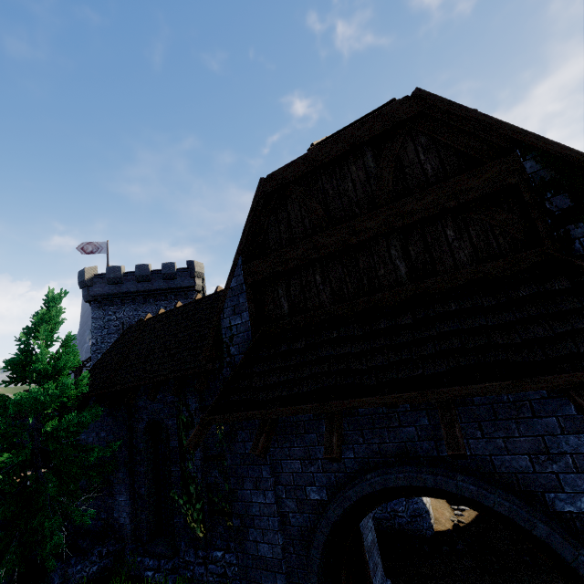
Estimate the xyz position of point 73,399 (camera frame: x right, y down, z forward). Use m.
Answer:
(-7.74, 3.80, 10.34)

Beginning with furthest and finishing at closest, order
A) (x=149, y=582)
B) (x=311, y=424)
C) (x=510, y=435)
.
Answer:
(x=149, y=582) → (x=311, y=424) → (x=510, y=435)

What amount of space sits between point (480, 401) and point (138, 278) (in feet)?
104

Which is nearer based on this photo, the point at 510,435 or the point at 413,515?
the point at 510,435

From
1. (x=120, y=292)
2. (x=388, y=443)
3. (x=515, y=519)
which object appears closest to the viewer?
(x=515, y=519)

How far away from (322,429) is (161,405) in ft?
27.8

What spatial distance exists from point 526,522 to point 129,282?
32764mm

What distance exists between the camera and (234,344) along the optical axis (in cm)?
550

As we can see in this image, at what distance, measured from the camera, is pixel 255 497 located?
4.82 meters

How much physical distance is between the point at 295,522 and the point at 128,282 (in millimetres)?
30383

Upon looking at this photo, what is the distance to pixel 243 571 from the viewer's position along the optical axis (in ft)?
15.6

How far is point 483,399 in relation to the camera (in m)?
3.51

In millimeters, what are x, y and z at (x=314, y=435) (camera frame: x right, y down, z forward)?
(345, 2221, 4512)

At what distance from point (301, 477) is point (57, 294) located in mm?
11510

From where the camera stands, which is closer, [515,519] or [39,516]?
[515,519]

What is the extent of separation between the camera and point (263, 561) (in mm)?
4598

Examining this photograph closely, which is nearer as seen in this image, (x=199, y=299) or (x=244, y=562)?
(x=244, y=562)

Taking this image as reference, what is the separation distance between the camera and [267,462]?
15.8ft

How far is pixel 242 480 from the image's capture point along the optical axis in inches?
197

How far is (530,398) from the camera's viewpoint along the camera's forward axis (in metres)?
3.29

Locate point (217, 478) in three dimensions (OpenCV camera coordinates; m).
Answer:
(-2.30, 5.77, 9.02)

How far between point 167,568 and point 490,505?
421 inches

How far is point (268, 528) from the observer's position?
4629mm
